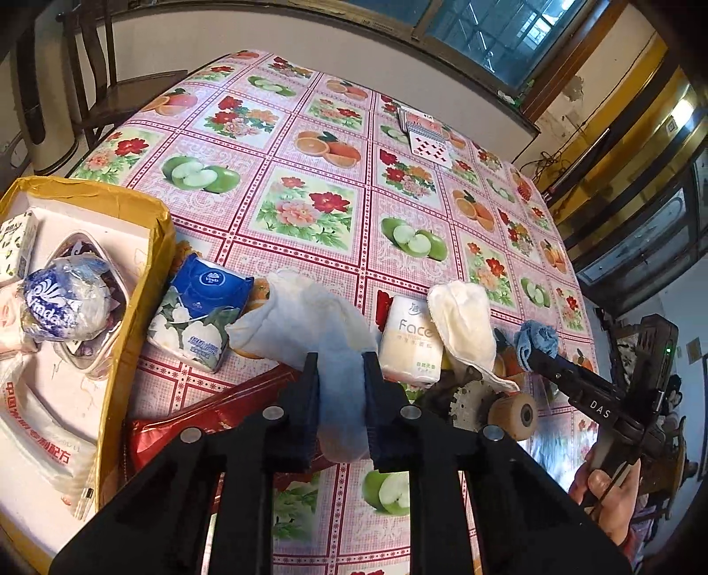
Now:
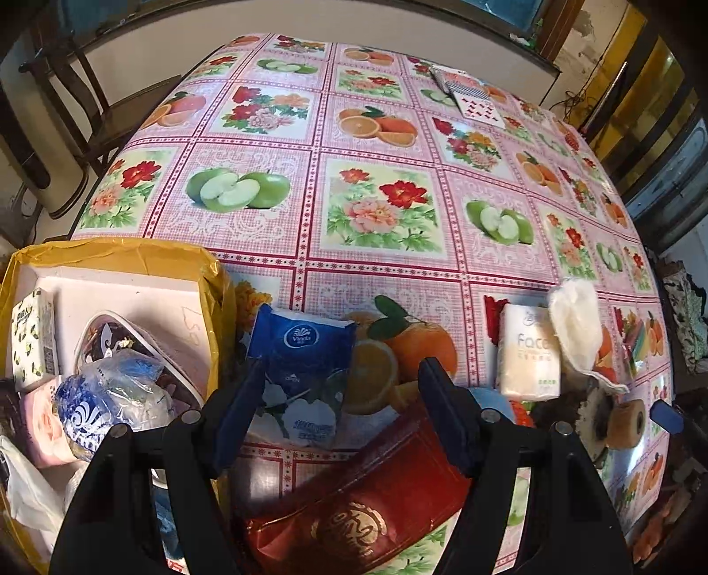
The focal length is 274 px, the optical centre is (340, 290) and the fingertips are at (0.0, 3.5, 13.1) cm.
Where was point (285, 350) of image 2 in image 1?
[198, 285]
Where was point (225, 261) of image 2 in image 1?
[176, 224]
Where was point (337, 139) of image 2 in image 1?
[289, 153]
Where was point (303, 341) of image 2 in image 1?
[212, 281]
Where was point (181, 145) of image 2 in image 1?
[168, 132]
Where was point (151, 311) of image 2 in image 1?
[113, 248]
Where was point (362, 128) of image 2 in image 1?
[313, 147]
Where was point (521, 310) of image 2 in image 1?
[407, 302]
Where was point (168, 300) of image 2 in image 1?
[126, 242]
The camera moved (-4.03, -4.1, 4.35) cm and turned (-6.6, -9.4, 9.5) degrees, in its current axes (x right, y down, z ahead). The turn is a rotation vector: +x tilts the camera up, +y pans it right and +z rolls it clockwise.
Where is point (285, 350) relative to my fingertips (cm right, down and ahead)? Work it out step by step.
Same point in image 1: (198, 285)
Lens distortion: large, but it mostly cancels out here
With the camera's turn undone = (198, 285) rotated by (6.6, 9.4, -9.5) degrees = (249, 273)
Shift in y = 273 − 350 = -77 px
Pixels from centre = 273 − 290 = -17 px
Depth = (focal length × move down − pixels from centre × move ahead) / shift = (274 × (-4.1) − (-17) × 4.35) / (-77) = (-1123.4 − (-73.95)) / (-77) = -1049.45 / (-77) = 13.6 cm
Right of the camera = (x − centre x) × depth / focal length = (285 − 340) × 13.6 / 274 = -2.7 cm
Down from the camera = (y − centre y) × depth / focal length = (350 − 290) × 13.6 / 274 = 3.0 cm
From the fingertips = (right, down, depth) − fingertips = (-2.7, 3.0, 13.6) − (0.0, 3.5, 13.1) = (-2.7, -0.5, 0.5) cm
Would the fingertips close on that exact spot? maybe
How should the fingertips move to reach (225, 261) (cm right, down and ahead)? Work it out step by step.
Same point in image 1: (176, 224)
Lens distortion: too large to triangulate
Depth by eye ≈ 17.5 cm
Right of the camera ≈ -7.8 cm
Down from the camera ≈ -2.0 cm
From the fingertips = (right, down, depth) − fingertips = (-7.8, -2.0, 17.5) − (0.0, 3.5, 13.1) = (-7.8, -5.5, 4.4) cm
Would the fingertips close on that exact spot? no
